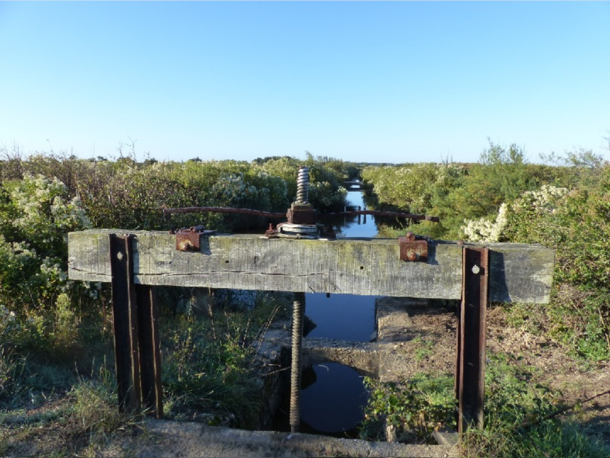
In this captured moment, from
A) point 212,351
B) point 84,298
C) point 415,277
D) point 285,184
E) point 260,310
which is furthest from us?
point 285,184

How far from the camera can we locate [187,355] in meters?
5.77

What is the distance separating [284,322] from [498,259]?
21.3 feet

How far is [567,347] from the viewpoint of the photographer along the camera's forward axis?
6.88m

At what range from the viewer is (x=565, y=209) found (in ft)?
24.8

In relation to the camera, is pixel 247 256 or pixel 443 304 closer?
pixel 247 256

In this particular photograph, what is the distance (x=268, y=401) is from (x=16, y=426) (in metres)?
3.46

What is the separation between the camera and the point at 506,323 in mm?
8359

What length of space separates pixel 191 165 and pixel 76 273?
15025mm

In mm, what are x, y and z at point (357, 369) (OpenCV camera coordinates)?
(949, 2545, 7742)

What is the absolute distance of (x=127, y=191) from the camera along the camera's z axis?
8.86 metres

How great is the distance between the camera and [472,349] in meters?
2.81

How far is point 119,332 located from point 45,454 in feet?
3.03

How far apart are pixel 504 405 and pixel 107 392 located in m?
3.60

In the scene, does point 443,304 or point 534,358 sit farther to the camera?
point 443,304

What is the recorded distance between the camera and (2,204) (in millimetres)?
6949

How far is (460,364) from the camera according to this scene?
2850mm

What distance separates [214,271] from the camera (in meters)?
2.98

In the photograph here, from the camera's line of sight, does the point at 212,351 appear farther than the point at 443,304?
No

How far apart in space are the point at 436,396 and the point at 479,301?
8.18ft

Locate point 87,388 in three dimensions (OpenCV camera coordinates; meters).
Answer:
(-1.90, 1.39, 3.72)

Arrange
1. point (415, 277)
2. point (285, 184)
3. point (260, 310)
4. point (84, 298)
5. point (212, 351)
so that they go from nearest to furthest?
1. point (415, 277)
2. point (212, 351)
3. point (84, 298)
4. point (260, 310)
5. point (285, 184)

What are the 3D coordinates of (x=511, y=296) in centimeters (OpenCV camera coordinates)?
(128, 41, 263)
